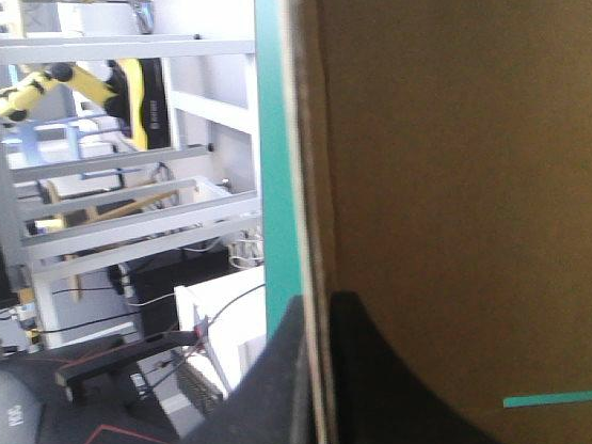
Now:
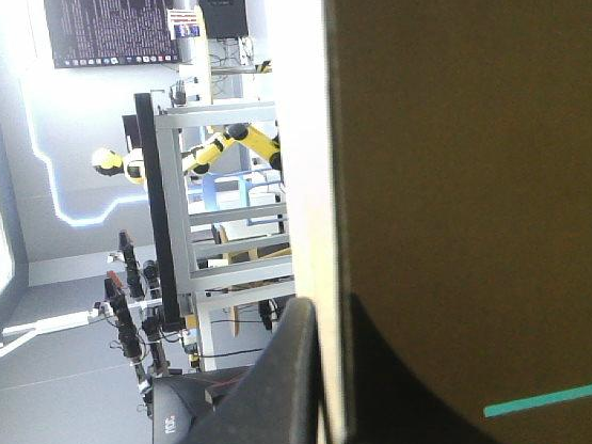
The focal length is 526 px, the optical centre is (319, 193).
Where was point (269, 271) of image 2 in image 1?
[116, 234]
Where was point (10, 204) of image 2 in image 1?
out of view
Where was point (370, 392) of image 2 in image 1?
on the gripper
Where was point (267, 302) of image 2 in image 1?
[116, 266]
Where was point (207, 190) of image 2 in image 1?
[26, 140]
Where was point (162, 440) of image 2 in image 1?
[8, 434]
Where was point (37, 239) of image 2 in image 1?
out of view
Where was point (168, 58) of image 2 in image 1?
out of view
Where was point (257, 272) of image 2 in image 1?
[102, 236]
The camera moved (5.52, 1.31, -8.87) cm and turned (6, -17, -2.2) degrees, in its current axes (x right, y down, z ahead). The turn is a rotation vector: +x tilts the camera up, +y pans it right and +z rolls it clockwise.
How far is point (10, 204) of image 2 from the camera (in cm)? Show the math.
Match in image 1: out of view, so can't triangulate
Depth ≈ 549.9 cm
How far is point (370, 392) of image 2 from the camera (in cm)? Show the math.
Match in image 1: it moves with the camera, so can't triangulate
Depth ≈ 7.7 cm
